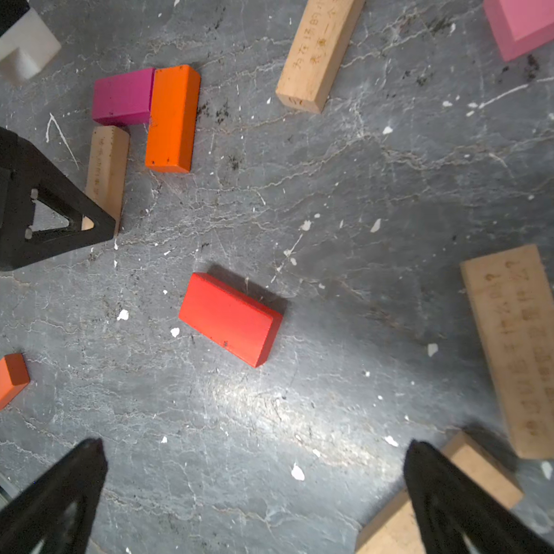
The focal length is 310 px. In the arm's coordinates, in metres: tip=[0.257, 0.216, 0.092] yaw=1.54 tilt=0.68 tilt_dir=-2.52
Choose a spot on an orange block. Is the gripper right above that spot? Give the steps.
Orange block: at (176, 81)
Where the gripper would land: (329, 386)
Gap right in the picture ≈ -0.091 m
Gap up in the picture ≈ 0.175 m
Picture right, in the arm's axes = (cos(yaw), sin(yaw)) = (cos(1.54), sin(1.54)) = (0.031, 1.000)
Picture up, in the arm's axes = (-sin(yaw), cos(yaw)) = (-1.000, 0.031)
Move = gap right × picture right + gap up × picture up = -0.091 × (0.031, 1.000) + 0.175 × (-1.000, 0.031) = (-0.178, -0.086) m
Goal = tip + move = (0.257, 0.216) + (-0.178, -0.086) = (0.079, 0.130) m
Length of the move = √((-0.178)² + (-0.086)²) = 0.198 m
Lined up (within 0.02 m)? 0.198 ≥ 0.02, so no
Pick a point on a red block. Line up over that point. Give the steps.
Red block: at (234, 320)
Where the gripper would land: (329, 386)
Gap right in the picture ≈ -0.050 m
Gap up in the picture ≈ 0.033 m
Picture right, in the arm's axes = (cos(yaw), sin(yaw)) = (cos(1.54), sin(1.54)) = (0.031, 1.000)
Picture up, in the arm's axes = (-sin(yaw), cos(yaw)) = (-1.000, 0.031)
Move = gap right × picture right + gap up × picture up = -0.050 × (0.031, 1.000) + 0.033 × (-1.000, 0.031) = (-0.035, -0.049) m
Goal = tip + move = (0.257, 0.216) + (-0.035, -0.049) = (0.222, 0.167) m
Length of the move = √((-0.035)² + (-0.049)²) = 0.060 m
Lined up before moving (within 0.02 m)? 0.060 ≥ 0.02, so no
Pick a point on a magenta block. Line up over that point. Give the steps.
Magenta block: at (123, 93)
Where the gripper would land: (329, 386)
Gap right in the picture ≈ -0.139 m
Gap up in the picture ≈ 0.181 m
Picture right, in the arm's axes = (cos(yaw), sin(yaw)) = (cos(1.54), sin(1.54)) = (0.031, 1.000)
Picture up, in the arm's axes = (-sin(yaw), cos(yaw)) = (-1.000, 0.031)
Move = gap right × picture right + gap up × picture up = -0.139 × (0.031, 1.000) + 0.181 × (-1.000, 0.031) = (-0.185, -0.133) m
Goal = tip + move = (0.257, 0.216) + (-0.185, -0.133) = (0.072, 0.083) m
Length of the move = √((-0.185)² + (-0.133)²) = 0.228 m
Lined up before moving (within 0.02 m)? 0.228 ≥ 0.02, so no
